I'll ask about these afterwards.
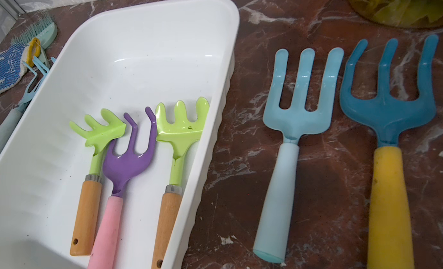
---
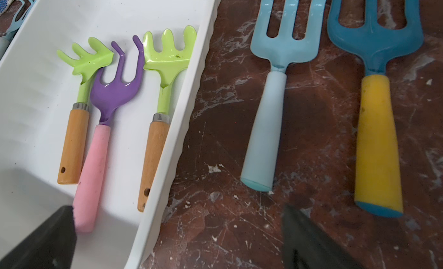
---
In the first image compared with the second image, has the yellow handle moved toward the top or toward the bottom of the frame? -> toward the bottom
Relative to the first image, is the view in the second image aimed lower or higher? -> lower
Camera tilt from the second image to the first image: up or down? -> up
